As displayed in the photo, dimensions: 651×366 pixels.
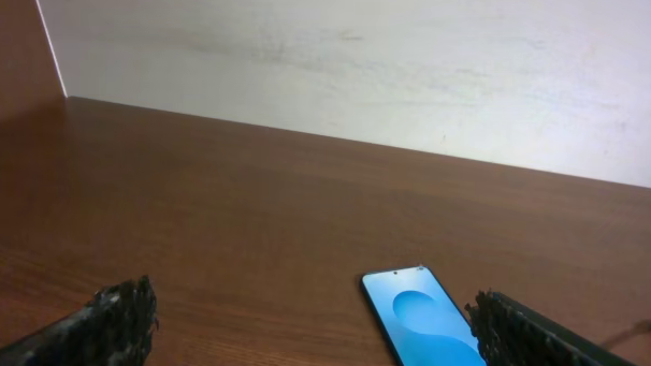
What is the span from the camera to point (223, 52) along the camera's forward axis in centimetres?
56.8

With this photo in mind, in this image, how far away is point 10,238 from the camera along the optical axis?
0.325 metres

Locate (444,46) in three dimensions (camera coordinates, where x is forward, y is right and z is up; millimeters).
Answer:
(530, 180, 207)

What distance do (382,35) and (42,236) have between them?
1.636ft

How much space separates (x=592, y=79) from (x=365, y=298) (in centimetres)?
50.0

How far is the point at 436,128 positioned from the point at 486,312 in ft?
1.746

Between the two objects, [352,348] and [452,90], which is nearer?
[352,348]

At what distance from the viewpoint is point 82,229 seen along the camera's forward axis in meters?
0.348

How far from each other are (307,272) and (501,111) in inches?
16.91

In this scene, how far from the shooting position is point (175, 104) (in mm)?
622

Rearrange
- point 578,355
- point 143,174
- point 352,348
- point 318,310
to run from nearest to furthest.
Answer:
point 578,355
point 352,348
point 318,310
point 143,174

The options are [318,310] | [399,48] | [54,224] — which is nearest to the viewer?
[318,310]

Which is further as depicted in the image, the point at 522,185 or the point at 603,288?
the point at 522,185

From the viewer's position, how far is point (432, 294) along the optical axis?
318 mm

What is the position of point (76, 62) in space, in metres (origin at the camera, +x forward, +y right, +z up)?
(0.605, -0.439, 0.212)

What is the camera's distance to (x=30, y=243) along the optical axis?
0.323 meters

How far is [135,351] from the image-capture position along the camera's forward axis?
8.9 centimetres

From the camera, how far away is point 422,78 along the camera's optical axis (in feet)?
1.825

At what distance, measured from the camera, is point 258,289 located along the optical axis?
0.311 metres

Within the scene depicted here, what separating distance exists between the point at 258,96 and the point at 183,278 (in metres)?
0.372

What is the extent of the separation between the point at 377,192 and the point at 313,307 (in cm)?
21.8

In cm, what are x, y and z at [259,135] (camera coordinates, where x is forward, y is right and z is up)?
(59.0, -11.2, 8.0)
